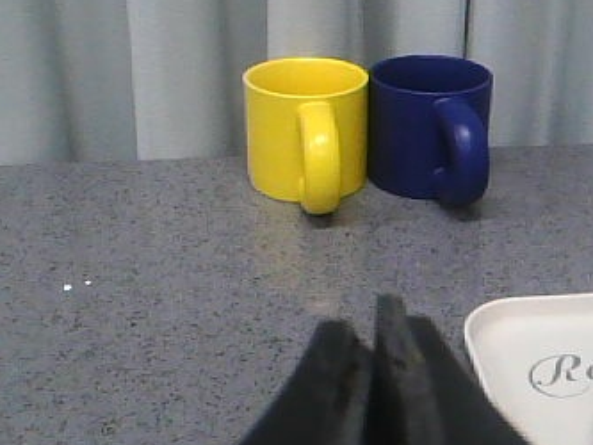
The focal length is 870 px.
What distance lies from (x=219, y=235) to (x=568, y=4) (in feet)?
1.06

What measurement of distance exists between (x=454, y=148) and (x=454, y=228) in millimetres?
54

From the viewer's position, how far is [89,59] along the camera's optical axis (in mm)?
686

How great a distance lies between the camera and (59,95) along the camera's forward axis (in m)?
0.69

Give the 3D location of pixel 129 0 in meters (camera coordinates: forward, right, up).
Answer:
(0.636, -0.120, 0.160)

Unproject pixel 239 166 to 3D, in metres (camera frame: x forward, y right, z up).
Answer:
(0.675, -0.044, 0.043)

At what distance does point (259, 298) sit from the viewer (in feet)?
1.67

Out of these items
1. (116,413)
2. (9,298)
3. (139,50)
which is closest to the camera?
(116,413)

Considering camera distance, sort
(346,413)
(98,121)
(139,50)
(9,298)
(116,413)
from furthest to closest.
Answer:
(98,121), (139,50), (9,298), (116,413), (346,413)

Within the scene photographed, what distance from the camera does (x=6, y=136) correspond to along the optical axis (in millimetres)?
686

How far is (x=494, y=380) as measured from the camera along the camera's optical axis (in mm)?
432

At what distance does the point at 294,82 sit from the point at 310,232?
0.436 feet

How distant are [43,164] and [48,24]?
4.20 inches

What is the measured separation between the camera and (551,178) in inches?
25.16

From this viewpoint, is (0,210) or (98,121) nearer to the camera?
(0,210)

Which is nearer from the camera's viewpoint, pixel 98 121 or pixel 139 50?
pixel 139 50

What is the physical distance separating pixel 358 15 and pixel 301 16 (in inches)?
1.94

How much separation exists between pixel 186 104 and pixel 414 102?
190 millimetres

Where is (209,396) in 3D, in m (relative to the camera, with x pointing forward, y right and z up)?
(0.435, -0.042, -0.084)

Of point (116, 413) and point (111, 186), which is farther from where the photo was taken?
point (111, 186)

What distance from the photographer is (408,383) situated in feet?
0.33

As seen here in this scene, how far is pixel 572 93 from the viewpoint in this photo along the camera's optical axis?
69.1 cm

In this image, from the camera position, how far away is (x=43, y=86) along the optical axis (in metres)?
0.68
